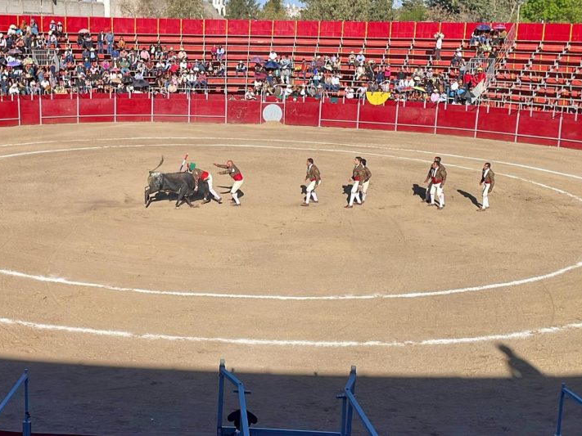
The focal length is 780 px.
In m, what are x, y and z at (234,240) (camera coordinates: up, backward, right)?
(-0.62, -20.98, -1.52)

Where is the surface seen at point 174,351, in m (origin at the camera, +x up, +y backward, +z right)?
(-2.38, -13.92, -2.08)

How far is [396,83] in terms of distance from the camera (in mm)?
48974

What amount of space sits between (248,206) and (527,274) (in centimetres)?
935

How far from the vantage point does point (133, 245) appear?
66.3 feet

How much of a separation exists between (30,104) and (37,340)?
29997 millimetres

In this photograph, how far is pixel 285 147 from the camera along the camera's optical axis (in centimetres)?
3656

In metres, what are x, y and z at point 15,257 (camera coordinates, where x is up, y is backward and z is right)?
(-0.96, -18.91, -6.69)

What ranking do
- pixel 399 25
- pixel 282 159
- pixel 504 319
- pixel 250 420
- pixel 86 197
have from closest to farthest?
pixel 250 420
pixel 504 319
pixel 86 197
pixel 282 159
pixel 399 25

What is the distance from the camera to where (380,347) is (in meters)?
14.4

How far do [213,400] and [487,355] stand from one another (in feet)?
17.2

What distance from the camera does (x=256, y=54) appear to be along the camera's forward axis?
5410cm

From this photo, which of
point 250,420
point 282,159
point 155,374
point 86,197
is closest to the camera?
point 250,420

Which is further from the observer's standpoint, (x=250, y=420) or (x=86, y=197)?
(x=86, y=197)

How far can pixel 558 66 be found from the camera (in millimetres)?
47265

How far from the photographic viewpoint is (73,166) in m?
30.3

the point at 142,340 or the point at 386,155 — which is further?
the point at 386,155

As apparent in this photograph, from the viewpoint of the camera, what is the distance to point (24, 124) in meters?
41.2

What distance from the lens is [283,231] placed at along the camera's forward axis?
2201 cm

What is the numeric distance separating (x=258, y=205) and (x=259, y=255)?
17.4 ft

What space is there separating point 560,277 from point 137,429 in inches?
458

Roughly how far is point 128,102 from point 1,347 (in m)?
31.7

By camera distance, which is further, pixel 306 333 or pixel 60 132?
pixel 60 132
